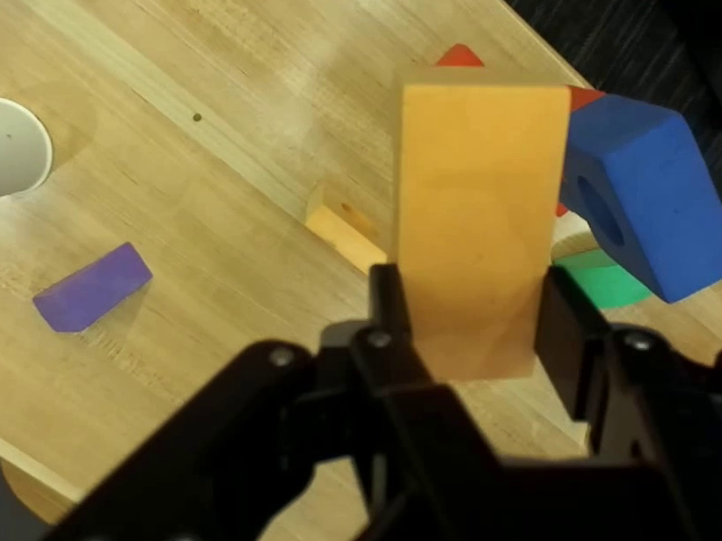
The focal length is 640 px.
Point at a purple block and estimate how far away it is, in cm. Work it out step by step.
Location: (77, 300)
Endpoints: (46, 320), (142, 262)
Size in the image = √((142 − 46)² + (320 − 262)²) = 112 px
True size ≈ 9.5 cm
Depth = focal length × true size / size in the image = 640 × 9.5 / 112 = 54.3 cm
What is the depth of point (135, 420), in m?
0.612
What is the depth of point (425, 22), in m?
0.494
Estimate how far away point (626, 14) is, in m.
1.423
